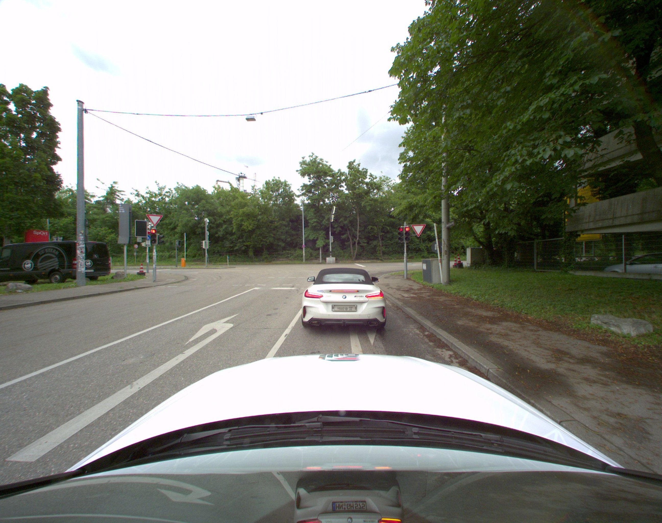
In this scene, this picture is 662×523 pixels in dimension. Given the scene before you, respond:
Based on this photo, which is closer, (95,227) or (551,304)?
(551,304)

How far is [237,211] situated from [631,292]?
3980 cm

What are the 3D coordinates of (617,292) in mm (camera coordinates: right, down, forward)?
(7616, 874, 6696)

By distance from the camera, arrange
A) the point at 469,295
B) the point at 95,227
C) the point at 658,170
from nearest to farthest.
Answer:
the point at 658,170, the point at 469,295, the point at 95,227

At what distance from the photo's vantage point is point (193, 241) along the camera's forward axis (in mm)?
42034

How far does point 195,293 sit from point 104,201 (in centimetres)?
5101

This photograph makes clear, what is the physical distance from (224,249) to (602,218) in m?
43.0

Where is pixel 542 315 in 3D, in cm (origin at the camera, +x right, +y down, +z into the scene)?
(455, 121, 547)

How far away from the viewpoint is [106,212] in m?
43.3

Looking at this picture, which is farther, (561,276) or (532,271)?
(532,271)

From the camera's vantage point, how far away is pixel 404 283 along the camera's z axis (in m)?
13.2

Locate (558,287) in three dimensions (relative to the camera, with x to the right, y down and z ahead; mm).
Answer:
(7351, 892, 8150)

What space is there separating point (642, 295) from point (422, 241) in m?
40.3

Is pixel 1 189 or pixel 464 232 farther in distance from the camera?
pixel 1 189

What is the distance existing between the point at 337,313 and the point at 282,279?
38.9 ft

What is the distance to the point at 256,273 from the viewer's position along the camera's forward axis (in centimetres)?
2179

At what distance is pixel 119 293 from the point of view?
11.4 metres

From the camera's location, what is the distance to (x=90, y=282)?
13245 mm

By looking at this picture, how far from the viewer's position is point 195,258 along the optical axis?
41.2 metres

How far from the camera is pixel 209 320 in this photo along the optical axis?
6222 millimetres

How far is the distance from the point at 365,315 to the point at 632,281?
10700 mm

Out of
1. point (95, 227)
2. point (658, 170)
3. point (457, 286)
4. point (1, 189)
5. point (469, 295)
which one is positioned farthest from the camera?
point (95, 227)

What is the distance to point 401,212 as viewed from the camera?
1859 cm
